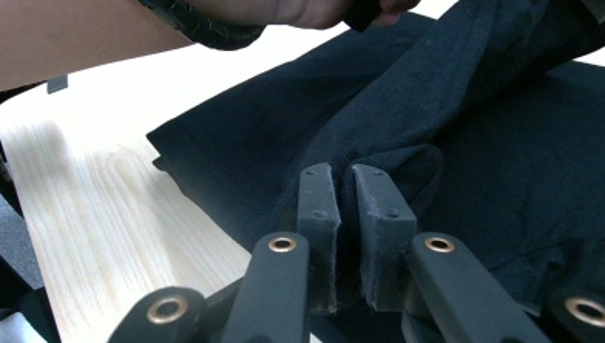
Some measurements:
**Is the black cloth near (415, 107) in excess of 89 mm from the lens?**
yes

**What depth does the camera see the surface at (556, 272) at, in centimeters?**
I'd say 15.7 cm.

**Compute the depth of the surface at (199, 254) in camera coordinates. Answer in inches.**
Looks like 8.0 in.

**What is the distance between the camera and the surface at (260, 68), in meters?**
Roughly 0.335 m.

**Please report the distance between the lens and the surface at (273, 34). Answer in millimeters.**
Approximately 380 mm.

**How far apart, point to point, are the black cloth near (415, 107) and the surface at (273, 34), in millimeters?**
I get 268 mm.

